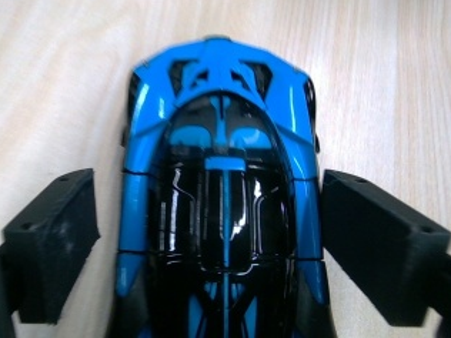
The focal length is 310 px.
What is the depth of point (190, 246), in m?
0.074
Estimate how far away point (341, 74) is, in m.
0.138
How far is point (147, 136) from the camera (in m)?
0.090
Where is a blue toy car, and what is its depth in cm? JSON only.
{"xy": [220, 264], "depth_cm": 7.1}
